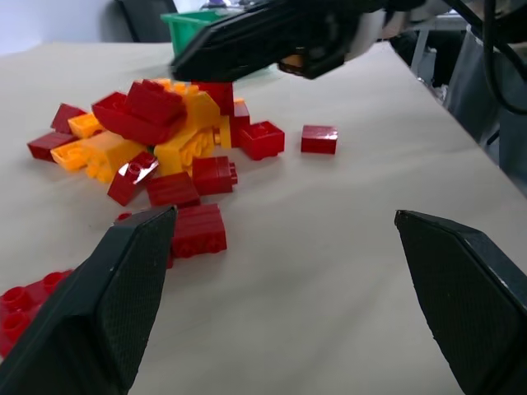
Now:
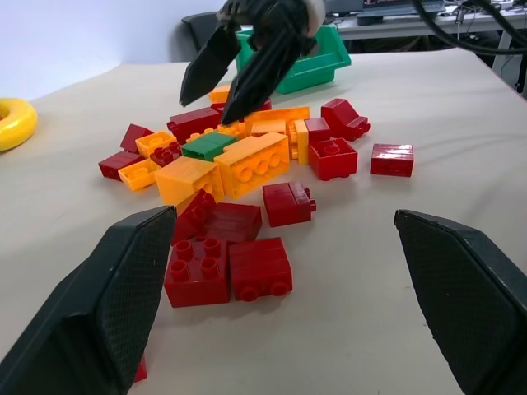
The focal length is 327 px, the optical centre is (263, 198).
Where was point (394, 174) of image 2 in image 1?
[320, 151]
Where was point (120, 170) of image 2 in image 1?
[53, 150]
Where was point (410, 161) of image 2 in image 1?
[334, 140]
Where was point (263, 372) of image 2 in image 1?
[200, 316]
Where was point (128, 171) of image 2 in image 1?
[62, 151]
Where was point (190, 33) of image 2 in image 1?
[123, 12]
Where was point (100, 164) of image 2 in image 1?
[30, 144]
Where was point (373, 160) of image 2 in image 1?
[303, 139]
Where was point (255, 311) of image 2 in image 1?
[193, 269]
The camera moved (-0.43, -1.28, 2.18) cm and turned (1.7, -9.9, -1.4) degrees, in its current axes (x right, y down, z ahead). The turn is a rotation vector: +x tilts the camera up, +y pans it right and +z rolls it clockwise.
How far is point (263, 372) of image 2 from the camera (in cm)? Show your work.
In image 1: (200, 316)
Lens distortion: small
With the camera's turn undone = (200, 316) rotated by (-1.7, 9.9, 1.4) degrees = (254, 324)
Parallax in y = 324 − 372 = -48 px
Pixels from centre = 324 − 198 = 126 px
Depth = (focal length × move down − pixels from centre × move ahead) ÷ parallax = (327 × (-1.28) − 126 × 2.18) ÷ (-48) = (-418.56 − 274.68) ÷ (-48) = -693.24 ÷ (-48) = 14.4 cm
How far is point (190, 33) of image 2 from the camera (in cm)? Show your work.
In image 1: (123, 12)
Lens distortion: small
With the camera's turn undone = (123, 12) rotated by (-1.7, 9.9, 1.4) degrees = (192, 32)
Parallax in x = 192 − 190 = 2 px, too small to triangulate
Estimated depth ≈ 95.9 cm
